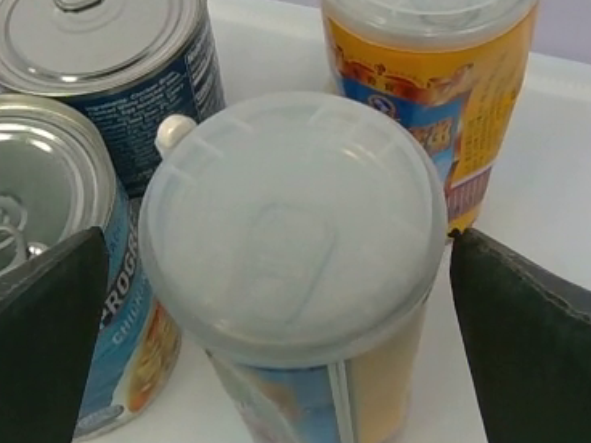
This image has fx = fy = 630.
Out of the lidded can @ (293, 256) and the yellow can @ (429, 31), the one further from the camera is the yellow can.
The spot at pixel (232, 291) is at a depth of 128 millimeters.
Behind the spot at pixel (93, 231), at a greater camera distance, sits the spot at pixel (219, 105), by 120 millimeters.
The camera sees the spot at pixel (254, 217) at a depth of 134 millimeters.
The estimated distance from the yellow can @ (429, 31) to the lidded can @ (293, 256) is 76 millimeters.
From where the picture was taken, the spot at pixel (212, 392) is about 258 millimeters away.
From the viewpoint, the spot at pixel (383, 280) is farther than the spot at pixel (550, 381) by approximately 31 millimeters.
